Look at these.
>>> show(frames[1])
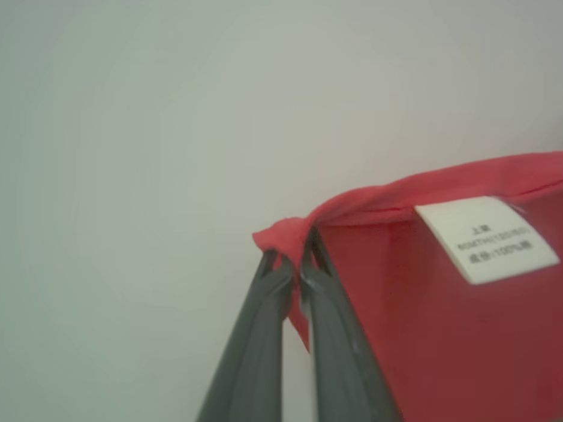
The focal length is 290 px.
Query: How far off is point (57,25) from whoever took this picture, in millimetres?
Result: I'd estimate 262 mm.
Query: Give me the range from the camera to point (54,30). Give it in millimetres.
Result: Somewhere near 262 mm.
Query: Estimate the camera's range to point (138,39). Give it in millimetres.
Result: About 273 mm from the camera.
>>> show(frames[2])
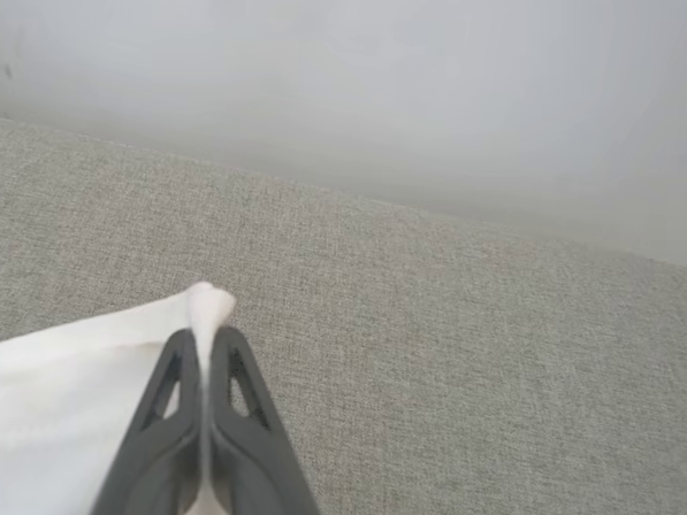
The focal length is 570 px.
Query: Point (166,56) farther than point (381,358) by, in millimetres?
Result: Close to 185 mm.
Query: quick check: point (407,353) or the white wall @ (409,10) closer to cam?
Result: Pretty sure it's point (407,353).
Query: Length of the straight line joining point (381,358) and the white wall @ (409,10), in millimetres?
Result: About 245 mm, straight-line.
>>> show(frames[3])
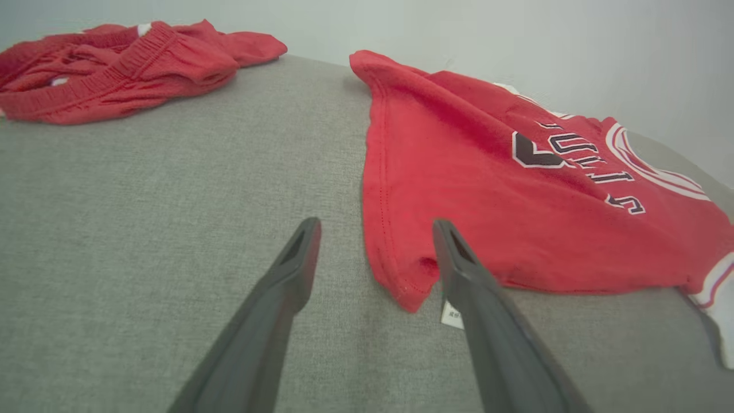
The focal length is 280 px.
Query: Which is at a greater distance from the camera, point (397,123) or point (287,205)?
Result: Point (397,123) is further away.
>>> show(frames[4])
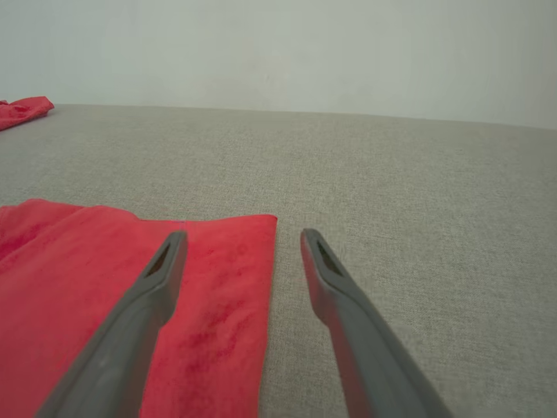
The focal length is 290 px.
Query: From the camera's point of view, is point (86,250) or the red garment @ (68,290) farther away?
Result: Farther: point (86,250)
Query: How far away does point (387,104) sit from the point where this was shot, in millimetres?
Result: I'd say 573 mm.
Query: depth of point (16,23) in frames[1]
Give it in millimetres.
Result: 257 mm from the camera.
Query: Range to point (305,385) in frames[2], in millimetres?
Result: It's roughly 186 mm from the lens.
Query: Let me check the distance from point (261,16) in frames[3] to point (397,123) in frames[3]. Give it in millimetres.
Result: Roughly 467 mm in a straight line.
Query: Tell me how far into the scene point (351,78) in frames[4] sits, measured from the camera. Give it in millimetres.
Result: Maybe 557 mm.
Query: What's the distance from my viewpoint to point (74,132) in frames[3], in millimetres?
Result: Roughly 192 mm from the viewpoint.
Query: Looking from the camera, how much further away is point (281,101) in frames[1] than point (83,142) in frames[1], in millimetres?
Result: 48 mm more distance.
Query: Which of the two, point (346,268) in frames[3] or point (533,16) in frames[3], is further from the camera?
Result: The farther one is point (533,16) in frames[3].
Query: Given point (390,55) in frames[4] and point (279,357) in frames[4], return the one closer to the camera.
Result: The closer one is point (279,357) in frames[4].
